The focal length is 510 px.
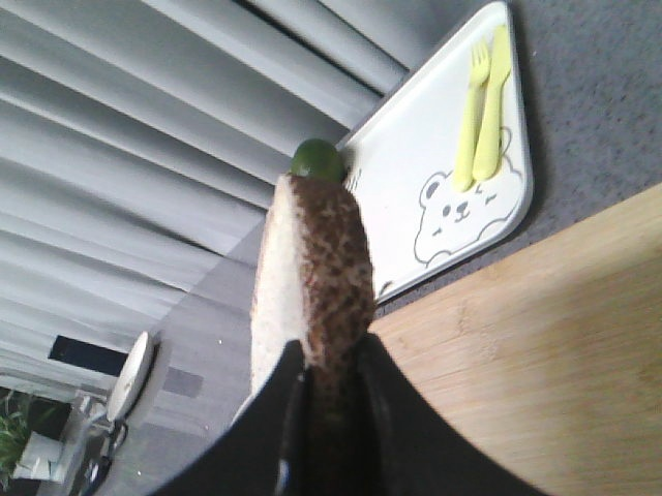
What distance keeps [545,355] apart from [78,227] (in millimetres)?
943

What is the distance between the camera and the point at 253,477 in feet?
0.210

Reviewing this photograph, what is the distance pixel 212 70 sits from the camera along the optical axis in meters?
0.682

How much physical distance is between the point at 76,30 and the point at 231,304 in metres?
0.442

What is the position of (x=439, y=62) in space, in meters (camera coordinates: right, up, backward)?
(0.117, 0.182, -0.536)

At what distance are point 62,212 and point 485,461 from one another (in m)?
1.041

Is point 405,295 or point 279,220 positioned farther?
point 405,295

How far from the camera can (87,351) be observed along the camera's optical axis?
1388 mm

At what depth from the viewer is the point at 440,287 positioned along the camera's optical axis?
0.383m

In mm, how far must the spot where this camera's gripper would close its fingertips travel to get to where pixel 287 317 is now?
18

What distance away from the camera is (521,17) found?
17.75 inches

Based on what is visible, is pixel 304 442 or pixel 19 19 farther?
pixel 19 19

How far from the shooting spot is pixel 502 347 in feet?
0.945

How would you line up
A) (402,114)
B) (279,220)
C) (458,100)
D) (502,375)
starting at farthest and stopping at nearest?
(402,114), (458,100), (502,375), (279,220)

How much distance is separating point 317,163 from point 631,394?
44.9 centimetres

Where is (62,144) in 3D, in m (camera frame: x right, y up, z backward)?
(-0.420, 0.146, -0.813)

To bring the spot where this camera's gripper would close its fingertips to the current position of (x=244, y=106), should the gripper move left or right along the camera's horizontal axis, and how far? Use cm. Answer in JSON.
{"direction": "left", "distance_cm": 11.9}

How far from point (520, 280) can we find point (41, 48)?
679 mm

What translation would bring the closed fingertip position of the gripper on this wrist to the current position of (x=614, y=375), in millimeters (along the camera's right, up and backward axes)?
(124, -30, -110)

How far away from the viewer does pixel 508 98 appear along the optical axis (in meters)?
0.406

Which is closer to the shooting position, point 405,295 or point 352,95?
point 405,295

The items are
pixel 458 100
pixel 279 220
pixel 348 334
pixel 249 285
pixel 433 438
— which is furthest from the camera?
pixel 249 285

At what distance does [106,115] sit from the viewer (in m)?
0.769

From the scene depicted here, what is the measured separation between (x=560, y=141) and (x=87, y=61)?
618mm

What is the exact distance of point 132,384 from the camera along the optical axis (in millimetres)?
1159

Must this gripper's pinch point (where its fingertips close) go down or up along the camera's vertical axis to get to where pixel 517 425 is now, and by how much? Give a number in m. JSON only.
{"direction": "down", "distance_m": 0.064}

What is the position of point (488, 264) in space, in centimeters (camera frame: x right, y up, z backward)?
(11.0, -1.9, -35.0)
